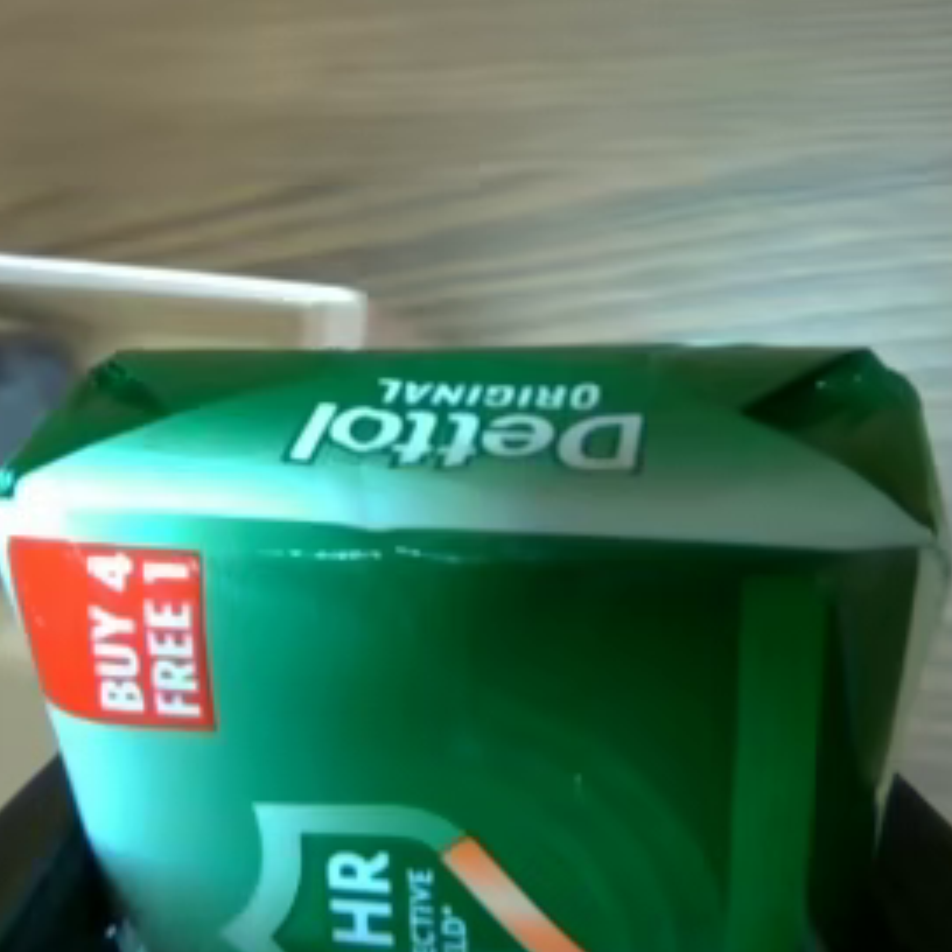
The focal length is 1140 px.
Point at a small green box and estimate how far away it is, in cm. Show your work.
Location: (484, 607)
Edge pixels: (40, 672), (915, 672)
Apparent size = 915 − 40 = 875 px
Actual size ≈ 5.0 cm
Distance from the camera = focal length × actual size / apparent size = 1140 × 5.0 / 875 = 6.5 cm
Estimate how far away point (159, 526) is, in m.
0.062
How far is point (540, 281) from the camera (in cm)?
35.1
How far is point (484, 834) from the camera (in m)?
0.065
